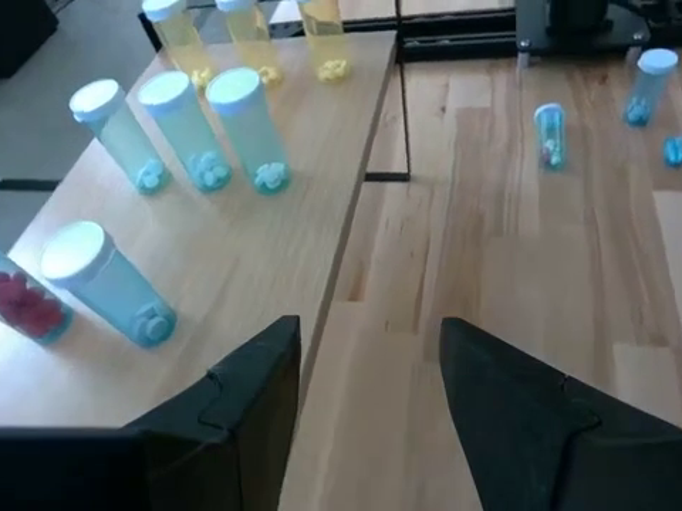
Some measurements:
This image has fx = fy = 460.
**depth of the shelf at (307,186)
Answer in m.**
I'd estimate 0.247 m.

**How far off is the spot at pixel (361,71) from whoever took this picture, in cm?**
30.1 cm from the camera.

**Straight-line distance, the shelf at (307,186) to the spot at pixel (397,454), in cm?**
About 18.0 cm.

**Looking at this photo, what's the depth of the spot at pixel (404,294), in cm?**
The depth is 36.4 cm.

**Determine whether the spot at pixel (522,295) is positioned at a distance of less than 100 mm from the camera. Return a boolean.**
false

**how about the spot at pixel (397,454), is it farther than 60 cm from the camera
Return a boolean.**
false

